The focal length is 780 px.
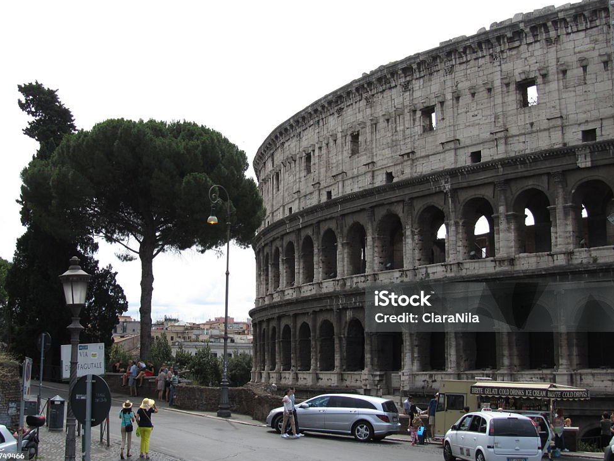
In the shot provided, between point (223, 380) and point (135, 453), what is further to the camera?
point (223, 380)

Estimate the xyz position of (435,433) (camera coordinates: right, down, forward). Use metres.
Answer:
(3.73, 5.90, 22.65)

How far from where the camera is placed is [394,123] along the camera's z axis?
34.8m

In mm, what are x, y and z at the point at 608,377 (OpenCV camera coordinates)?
(10131, 4922, 26205)

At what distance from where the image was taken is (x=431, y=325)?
105 feet

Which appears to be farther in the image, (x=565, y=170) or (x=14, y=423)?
(x=565, y=170)

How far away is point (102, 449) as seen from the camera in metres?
18.1

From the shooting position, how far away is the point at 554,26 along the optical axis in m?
29.3

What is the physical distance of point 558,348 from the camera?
2783 centimetres

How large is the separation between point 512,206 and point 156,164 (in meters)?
15.9

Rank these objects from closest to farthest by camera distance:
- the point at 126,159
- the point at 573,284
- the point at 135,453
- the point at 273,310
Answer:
the point at 135,453 < the point at 573,284 < the point at 126,159 < the point at 273,310

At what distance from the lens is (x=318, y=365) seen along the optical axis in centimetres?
3767

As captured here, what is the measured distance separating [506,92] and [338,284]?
12.0 metres

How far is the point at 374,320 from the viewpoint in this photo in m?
34.1

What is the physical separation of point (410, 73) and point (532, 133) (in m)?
6.94

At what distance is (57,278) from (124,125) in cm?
970

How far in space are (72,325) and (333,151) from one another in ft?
86.6

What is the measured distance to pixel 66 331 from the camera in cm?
4067

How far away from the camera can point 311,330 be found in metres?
38.4

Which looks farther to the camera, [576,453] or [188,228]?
[188,228]

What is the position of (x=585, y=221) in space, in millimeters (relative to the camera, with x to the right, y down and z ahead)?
(10720, -330, 30022)

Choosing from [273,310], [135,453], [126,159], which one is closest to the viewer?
[135,453]

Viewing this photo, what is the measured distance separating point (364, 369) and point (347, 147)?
1056 cm
